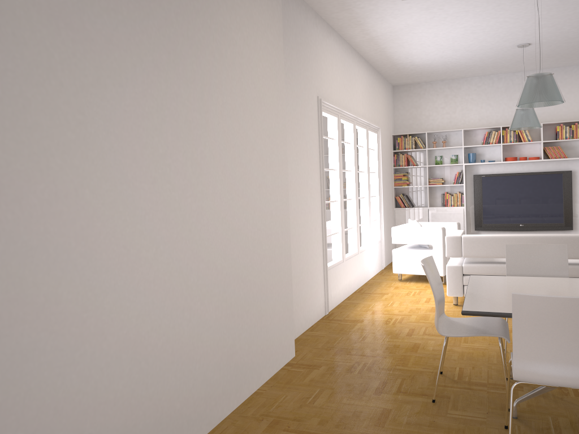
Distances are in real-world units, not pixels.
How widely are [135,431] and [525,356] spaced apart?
1974 mm

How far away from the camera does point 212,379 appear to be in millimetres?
3135

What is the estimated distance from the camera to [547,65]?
352 inches

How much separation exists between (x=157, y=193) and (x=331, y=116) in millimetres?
4027

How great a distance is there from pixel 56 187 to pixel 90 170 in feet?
0.66

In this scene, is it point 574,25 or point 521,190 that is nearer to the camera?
point 574,25

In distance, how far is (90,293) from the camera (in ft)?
7.24

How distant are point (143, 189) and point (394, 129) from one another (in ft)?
27.5

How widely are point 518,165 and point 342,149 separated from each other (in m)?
4.36

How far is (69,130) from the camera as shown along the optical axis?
6.95 feet

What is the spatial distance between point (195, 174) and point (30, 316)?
51.9 inches

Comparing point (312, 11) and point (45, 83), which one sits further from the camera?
point (312, 11)

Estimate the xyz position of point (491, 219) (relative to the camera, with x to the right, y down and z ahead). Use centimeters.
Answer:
(383, 25, 951)

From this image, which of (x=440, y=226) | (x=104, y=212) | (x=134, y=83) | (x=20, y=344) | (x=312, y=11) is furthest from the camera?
(x=440, y=226)

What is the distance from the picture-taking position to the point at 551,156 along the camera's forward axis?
29.4 feet

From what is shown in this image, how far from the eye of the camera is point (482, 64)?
28.3ft

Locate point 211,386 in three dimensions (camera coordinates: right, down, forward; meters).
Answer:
(-0.49, 1.12, 3.12)

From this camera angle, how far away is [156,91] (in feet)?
8.79

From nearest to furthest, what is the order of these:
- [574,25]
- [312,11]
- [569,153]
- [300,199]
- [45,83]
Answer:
[45,83] < [300,199] < [312,11] < [574,25] < [569,153]

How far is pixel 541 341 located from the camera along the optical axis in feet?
8.11

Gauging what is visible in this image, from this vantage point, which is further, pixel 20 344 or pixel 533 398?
pixel 533 398

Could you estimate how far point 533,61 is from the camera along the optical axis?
8.61 metres

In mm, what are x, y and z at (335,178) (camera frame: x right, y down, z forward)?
(587, -357, 6468)
